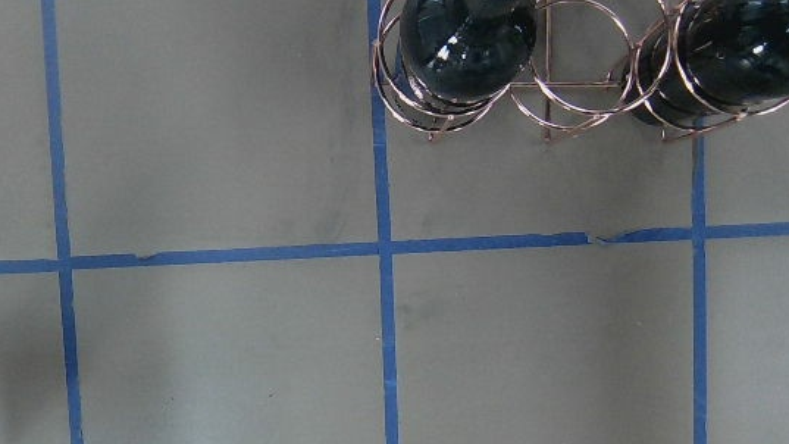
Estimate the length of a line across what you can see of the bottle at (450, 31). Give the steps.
Actual span ≈ 6.8 cm
Endpoints: (400, 31), (535, 31)
Span in pixels = 535 - 400 = 135 px
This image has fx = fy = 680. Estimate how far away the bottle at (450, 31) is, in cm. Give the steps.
Depth = focal length × actual span / span in pixels = 680 × 6.8 / 135 = 34.3 cm
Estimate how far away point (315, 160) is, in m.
0.509
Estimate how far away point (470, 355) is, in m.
0.520
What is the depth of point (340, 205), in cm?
51.1
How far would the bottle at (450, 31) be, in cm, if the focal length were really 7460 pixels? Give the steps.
Depth = focal length × actual span / span in pixels = 7460 × 6.8 / 135 = 375.8 cm
